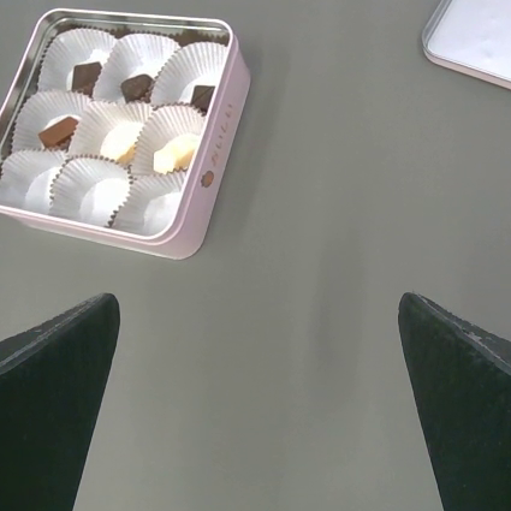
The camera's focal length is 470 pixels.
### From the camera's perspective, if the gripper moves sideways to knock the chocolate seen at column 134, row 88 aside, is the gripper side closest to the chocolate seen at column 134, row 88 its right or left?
Left

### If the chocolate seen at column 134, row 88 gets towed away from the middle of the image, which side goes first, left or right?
Left

